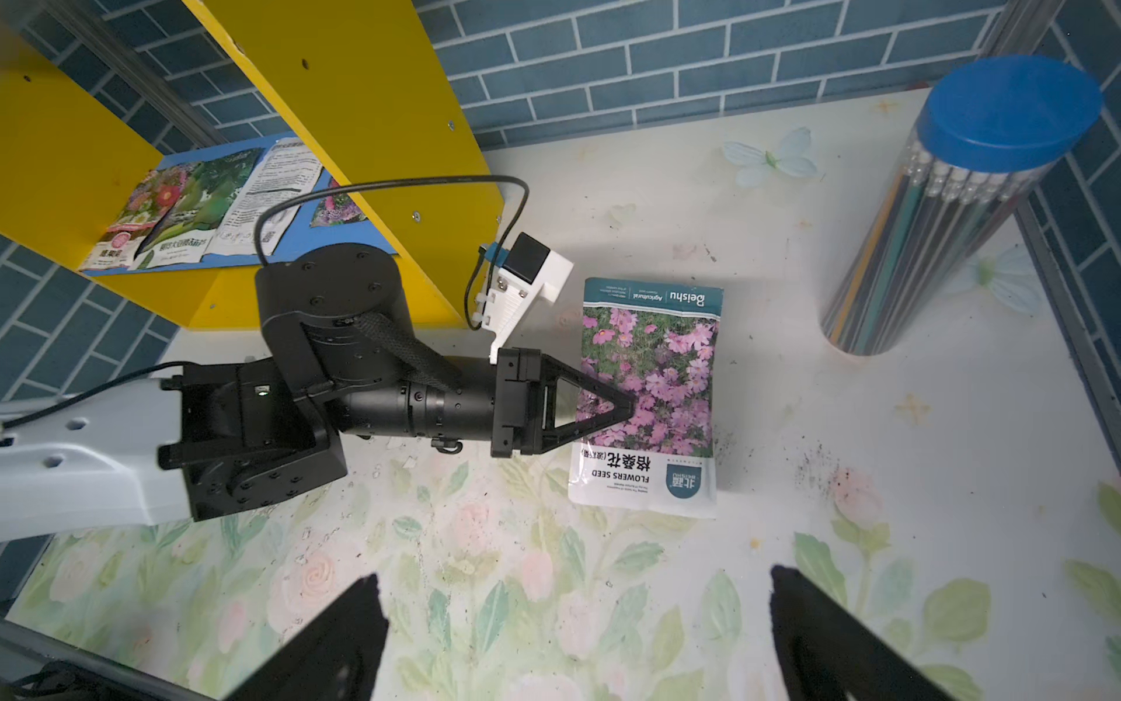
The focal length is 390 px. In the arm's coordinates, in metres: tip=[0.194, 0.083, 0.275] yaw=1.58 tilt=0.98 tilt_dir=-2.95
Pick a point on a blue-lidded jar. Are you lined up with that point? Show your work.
Blue-lidded jar: pixel (1010, 110)
Spot straight below the gripper: (651, 590)
Offset right in the picture ≈ 0.215 m
Offset up in the picture ≈ 0.206 m
Picture right, in the arm's axes = (cos(yaw), sin(yaw)) = (cos(1.58), sin(1.58)) = (-0.009, 1.000)
Picture up, in the arm's axes = (-sin(yaw), cos(yaw)) = (-1.000, -0.009)
Move = offset right * picture right + offset up * picture up = 0.215 * (-0.009, 1.000) + 0.206 * (-1.000, -0.009) = (-0.208, 0.213) m
Goal = tip + move = (0.194, 0.083) + (-0.208, 0.213) = (-0.014, 0.296) m
Distance to move = sqrt((-0.208)^2 + 0.213^2) = 0.298 m
Lined up (within 0.02 m)? 0.298 >= 0.02, so no
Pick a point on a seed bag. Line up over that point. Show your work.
Seed bag: pixel (644, 463)
Spot straight below the gripper: (651, 590)
Offset right in the picture ≈ 0.008 m
Offset up in the picture ≈ 0.078 m
Picture right, in the arm's axes = (cos(yaw), sin(yaw)) = (cos(1.58), sin(1.58)) = (-0.009, 1.000)
Picture up, in the arm's axes = (-sin(yaw), cos(yaw)) = (-1.000, -0.009)
Move = offset right * picture right + offset up * picture up = 0.008 * (-0.009, 1.000) + 0.078 * (-1.000, -0.009) = (-0.078, 0.007) m
Goal = tip + move = (0.194, 0.083) + (-0.078, 0.007) = (0.116, 0.090) m
Distance to move = sqrt((-0.078)^2 + 0.007^2) = 0.078 m
Lined up already (within 0.02 m)? 0.078 >= 0.02, so no
